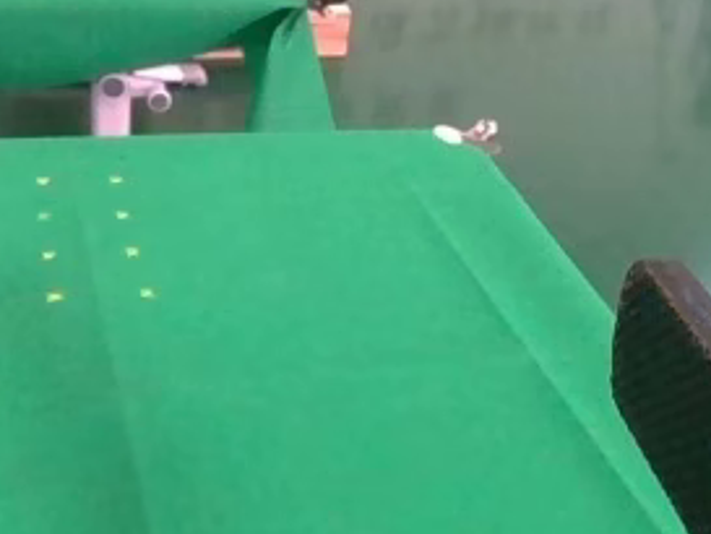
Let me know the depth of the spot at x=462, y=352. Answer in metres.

approx. 0.840 metres

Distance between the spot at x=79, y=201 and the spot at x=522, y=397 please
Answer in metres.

approx. 0.407 metres

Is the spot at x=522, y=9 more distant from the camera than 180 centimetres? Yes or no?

yes

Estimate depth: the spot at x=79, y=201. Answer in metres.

approx. 0.958 metres

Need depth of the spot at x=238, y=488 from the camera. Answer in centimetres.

approx. 70.7 centimetres

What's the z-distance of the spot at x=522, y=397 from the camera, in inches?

approx. 31.8 inches

